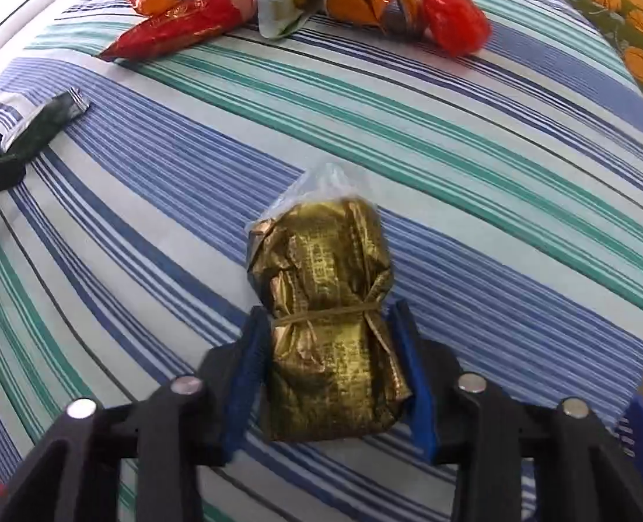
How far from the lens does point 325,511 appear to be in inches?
4.13

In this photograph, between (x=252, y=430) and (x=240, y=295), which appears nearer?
(x=252, y=430)

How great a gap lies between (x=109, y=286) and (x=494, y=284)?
16.6 centimetres

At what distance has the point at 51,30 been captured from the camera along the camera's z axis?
0.282 meters

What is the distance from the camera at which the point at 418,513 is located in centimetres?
10.2

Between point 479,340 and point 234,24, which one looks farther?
point 234,24

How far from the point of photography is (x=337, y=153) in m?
0.163

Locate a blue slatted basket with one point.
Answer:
(636,433)

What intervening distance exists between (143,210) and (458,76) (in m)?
0.190

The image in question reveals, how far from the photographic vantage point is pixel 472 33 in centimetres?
16.0

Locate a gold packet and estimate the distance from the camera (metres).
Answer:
(325, 311), 0.104 metres

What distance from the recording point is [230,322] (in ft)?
0.441

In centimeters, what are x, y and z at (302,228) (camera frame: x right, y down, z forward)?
(-0.6, -1.0, 11.1)

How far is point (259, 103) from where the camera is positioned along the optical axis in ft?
0.594

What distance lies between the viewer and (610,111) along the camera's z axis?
0.557ft

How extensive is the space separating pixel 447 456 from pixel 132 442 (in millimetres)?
68

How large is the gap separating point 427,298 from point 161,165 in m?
0.143

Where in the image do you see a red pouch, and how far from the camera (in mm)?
(178, 29), 195 mm

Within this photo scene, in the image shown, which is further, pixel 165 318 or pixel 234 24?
pixel 234 24

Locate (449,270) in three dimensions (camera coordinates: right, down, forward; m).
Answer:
(0.051, 0.004, 0.137)
